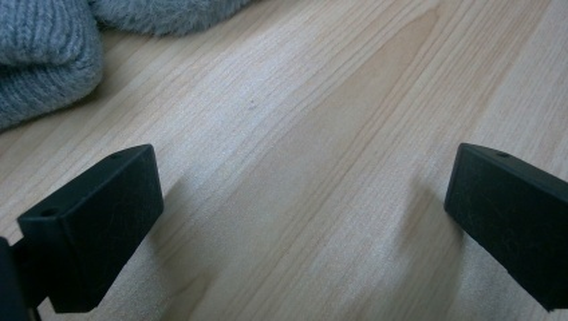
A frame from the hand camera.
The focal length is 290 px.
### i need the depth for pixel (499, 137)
Roughly 0.105 meters

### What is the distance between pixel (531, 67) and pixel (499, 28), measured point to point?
Roughly 0.023 meters

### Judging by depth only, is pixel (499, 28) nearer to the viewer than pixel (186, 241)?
No

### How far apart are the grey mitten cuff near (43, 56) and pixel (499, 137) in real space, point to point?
Roughly 0.151 meters

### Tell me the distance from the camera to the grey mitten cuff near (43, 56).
Roughly 0.083 meters

